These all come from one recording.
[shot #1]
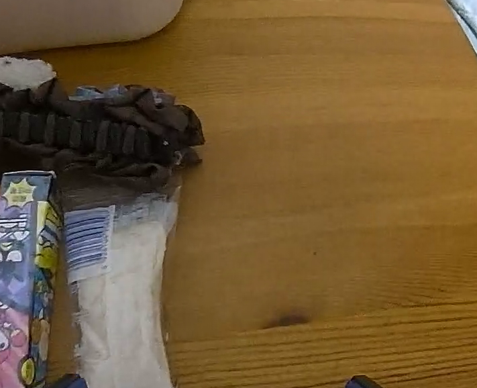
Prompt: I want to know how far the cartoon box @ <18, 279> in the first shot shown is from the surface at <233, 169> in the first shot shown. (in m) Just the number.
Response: 0.104

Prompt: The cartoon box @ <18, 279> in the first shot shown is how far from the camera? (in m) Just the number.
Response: 0.161

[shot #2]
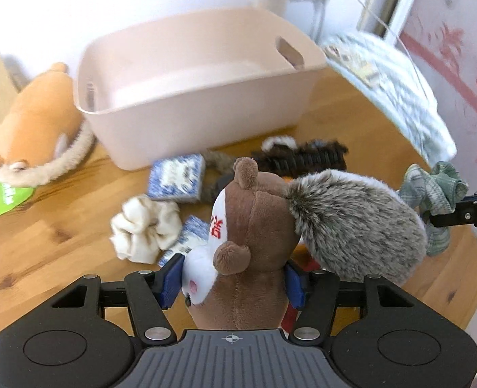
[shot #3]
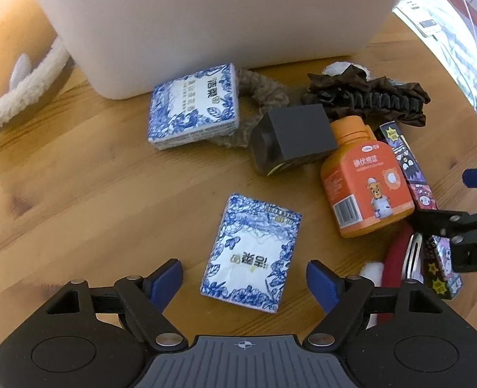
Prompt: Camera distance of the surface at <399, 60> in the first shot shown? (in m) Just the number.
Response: 0.253

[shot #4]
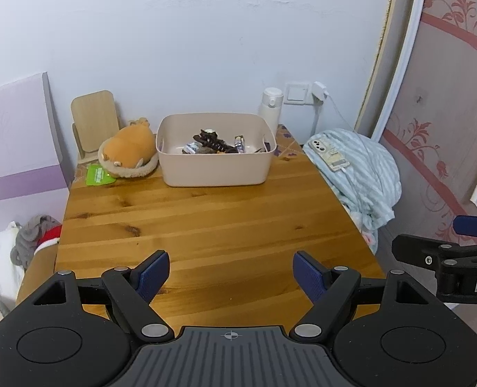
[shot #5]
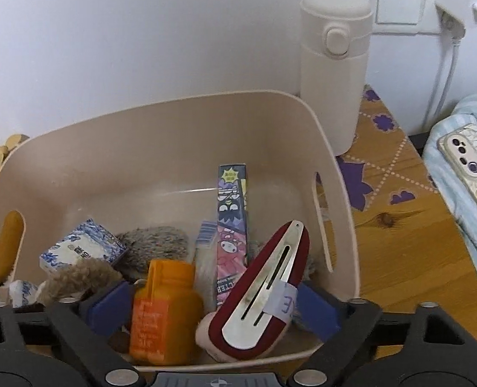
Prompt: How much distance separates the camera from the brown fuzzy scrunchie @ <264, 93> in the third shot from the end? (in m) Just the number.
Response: 0.196

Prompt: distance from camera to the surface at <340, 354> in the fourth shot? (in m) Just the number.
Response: 0.050

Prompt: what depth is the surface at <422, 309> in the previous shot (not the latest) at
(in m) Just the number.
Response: 0.060

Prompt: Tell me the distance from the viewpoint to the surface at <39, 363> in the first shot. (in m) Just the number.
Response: 0.159

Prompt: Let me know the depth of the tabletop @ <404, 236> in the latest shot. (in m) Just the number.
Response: 0.258

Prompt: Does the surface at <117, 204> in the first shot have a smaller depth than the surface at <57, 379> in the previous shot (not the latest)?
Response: Nope

